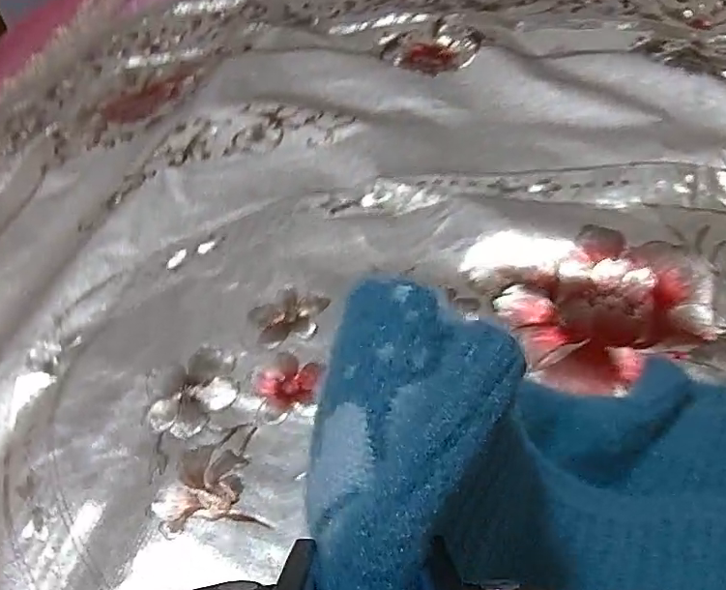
what's the real distance the surface at column 526, row 73 to the surface at column 40, row 242 37.2 cm
Looking at this photo, what's the depth of the surface at column 680, row 78? 45.6 cm
The surface at column 40, row 242 is how far from the camera? 49.2 cm
How far away from the viewer does the surface at column 526, row 73 sit? 49.8 cm
The surface at column 37, row 421 from the surface at column 207, row 452, distance? 10.6 cm
Need depth of the surface at column 37, row 421 from the camera. 35.2 cm
need distance the surface at column 680, row 78 to the surface at column 66, row 191 46.6 cm
